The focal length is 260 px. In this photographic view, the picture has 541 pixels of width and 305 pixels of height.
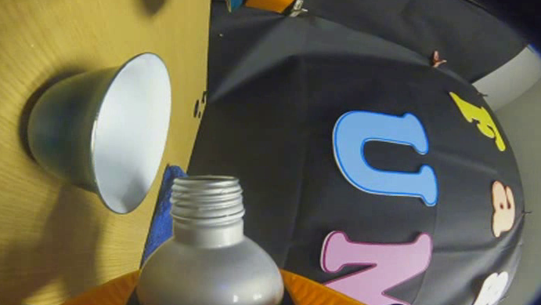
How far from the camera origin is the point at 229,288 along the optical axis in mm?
74

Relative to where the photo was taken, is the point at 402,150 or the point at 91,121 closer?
the point at 91,121

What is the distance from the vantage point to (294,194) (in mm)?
561

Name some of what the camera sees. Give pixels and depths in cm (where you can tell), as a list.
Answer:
- teacup [106,129]
- capless bottle [209,283]: 7.3 cm

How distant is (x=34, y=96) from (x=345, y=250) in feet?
1.880

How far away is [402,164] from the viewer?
0.595m

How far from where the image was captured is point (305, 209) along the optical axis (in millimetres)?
544

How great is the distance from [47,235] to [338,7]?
75.1cm

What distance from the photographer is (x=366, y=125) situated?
58.9 cm

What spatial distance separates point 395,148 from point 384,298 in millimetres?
409

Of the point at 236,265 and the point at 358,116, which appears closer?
the point at 236,265

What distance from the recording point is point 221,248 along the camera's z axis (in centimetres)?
8.3

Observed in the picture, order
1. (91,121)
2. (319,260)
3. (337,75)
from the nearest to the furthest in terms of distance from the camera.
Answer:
(91,121)
(319,260)
(337,75)

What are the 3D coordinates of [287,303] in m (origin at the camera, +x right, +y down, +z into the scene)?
(0.012, 0.074, 0.091)

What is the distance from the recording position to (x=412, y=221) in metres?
0.528

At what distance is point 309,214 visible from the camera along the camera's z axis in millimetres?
538

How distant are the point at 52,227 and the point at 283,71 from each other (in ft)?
1.977

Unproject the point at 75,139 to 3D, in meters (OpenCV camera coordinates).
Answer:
(-0.065, -0.007, 0.065)
